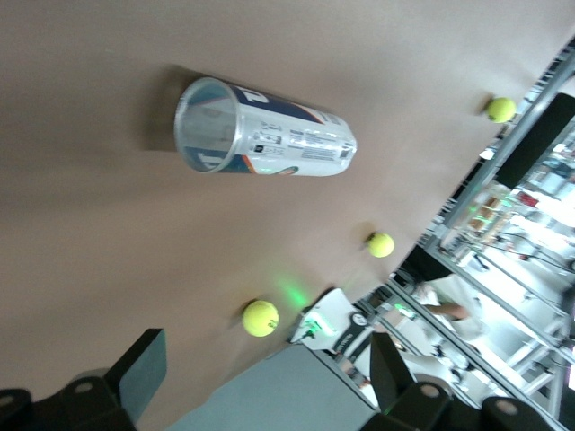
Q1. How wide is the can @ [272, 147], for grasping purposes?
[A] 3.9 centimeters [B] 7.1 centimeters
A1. [B]

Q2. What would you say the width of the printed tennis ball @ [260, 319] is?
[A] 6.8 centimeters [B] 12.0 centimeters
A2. [A]

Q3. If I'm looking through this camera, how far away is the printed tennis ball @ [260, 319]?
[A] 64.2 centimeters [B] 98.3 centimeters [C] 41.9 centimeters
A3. [A]

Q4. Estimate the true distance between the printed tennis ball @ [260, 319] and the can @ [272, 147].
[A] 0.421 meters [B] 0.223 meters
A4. [A]

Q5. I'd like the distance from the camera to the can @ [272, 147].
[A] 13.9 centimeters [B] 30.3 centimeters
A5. [B]

